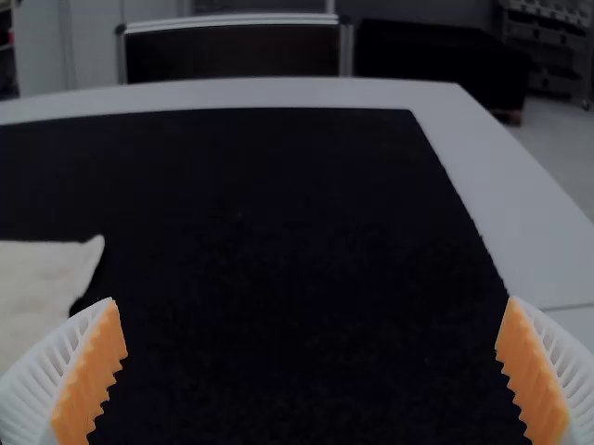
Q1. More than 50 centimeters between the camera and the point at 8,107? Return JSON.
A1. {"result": true}

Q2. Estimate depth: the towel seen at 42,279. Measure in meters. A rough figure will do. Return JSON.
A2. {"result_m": 0.42}

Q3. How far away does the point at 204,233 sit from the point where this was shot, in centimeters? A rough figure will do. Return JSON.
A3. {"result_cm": 51}

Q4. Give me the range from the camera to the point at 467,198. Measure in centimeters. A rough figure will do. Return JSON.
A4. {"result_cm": 60}

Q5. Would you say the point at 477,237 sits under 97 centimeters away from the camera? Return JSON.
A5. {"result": true}

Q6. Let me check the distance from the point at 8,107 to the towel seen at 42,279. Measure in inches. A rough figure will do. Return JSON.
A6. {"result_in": 32}

